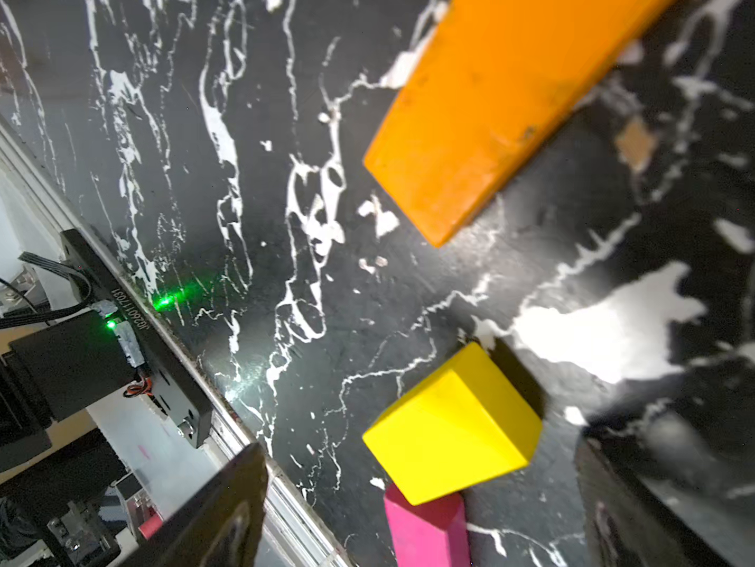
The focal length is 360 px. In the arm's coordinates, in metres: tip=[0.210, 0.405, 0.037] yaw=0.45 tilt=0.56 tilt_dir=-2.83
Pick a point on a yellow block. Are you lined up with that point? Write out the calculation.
Yellow block: at (454, 426)
Spot straight below the gripper: (448, 429)
Gap right in the image ≈ 0.001 m
Gap up in the image ≈ 0.003 m
Image right, in the arm's axes = (cos(yaw), sin(yaw)) = (cos(0.45), sin(0.45)) = (0.900, 0.435)
Image up, in the arm's axes = (-sin(yaw), cos(yaw)) = (-0.435, 0.900)
Move = gap right * image right + gap up * image up = 0.001 * (0.900, 0.435) + 0.003 * (-0.435, 0.900) = (0.000, 0.003) m
New position = tip + move = (0.210, 0.405) + (0.000, 0.003) = (0.210, 0.408) m
Distance to move = sqrt(0.000^2 + 0.003^2) = 0.003 m
Lined up (within 0.02 m)? 0.003 < 0.02, so yes
